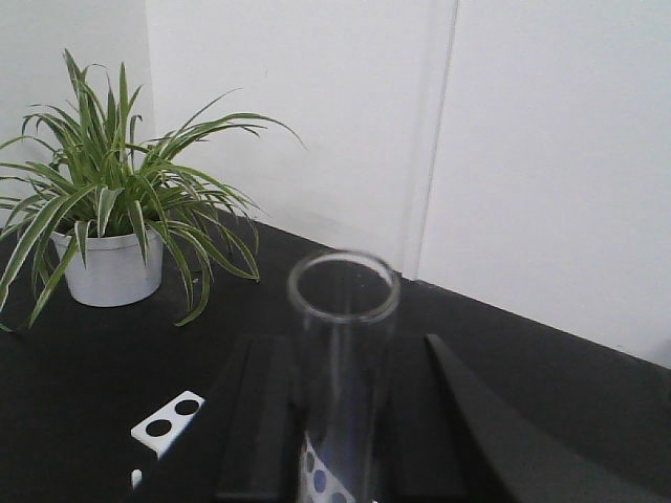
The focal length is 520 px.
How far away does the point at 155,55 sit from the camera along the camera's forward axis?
1.229 m

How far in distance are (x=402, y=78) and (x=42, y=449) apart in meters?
0.741

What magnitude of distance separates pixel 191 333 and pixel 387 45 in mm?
574

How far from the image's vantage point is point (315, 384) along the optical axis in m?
0.095

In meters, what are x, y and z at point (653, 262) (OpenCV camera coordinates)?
(0.461, 0.039, 0.761)

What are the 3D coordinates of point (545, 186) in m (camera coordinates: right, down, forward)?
(0.327, -0.078, 0.814)

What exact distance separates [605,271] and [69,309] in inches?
32.81

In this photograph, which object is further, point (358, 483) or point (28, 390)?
point (28, 390)

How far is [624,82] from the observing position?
28.14 inches

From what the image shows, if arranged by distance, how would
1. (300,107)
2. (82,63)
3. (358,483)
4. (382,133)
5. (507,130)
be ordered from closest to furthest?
(358,483), (507,130), (382,133), (300,107), (82,63)

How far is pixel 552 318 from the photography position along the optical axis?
2.864 feet

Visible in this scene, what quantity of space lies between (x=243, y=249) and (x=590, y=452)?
625 millimetres

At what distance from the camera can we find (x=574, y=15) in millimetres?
725

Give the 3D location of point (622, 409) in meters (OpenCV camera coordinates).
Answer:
(0.383, 0.233, 0.702)

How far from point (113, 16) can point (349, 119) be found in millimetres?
600

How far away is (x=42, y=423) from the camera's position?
609mm

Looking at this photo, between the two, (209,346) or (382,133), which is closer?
(209,346)

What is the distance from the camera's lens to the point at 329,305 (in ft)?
0.324

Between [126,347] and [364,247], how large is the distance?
0.486m

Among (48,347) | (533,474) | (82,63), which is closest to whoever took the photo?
(533,474)

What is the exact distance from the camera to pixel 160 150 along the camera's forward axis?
820 mm

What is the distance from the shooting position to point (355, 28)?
0.915 metres

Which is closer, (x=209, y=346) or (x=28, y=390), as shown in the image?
(x=28, y=390)
